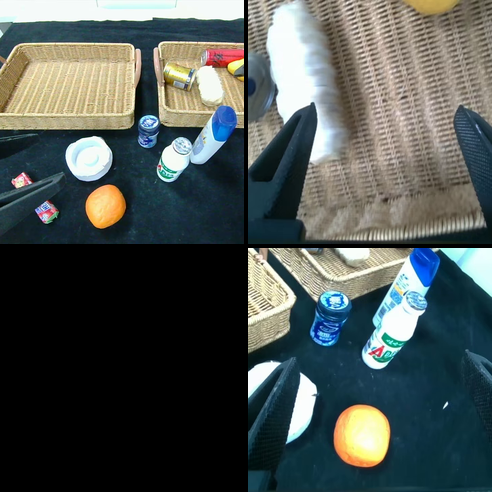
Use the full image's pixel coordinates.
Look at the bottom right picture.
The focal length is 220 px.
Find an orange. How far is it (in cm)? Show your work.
Location: (363, 436)
Opposite edges: (357, 466), (366, 405)
Apparent size = √((366 - 357)² + (466 - 405)²) = 62 px
Real size ≈ 7.2 cm
Depth = focal length · real size / apparent size = 220 · 7.2 / 62 = 25.5 cm
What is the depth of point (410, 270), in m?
0.335
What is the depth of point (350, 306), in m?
0.322
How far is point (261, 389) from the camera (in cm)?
8.9
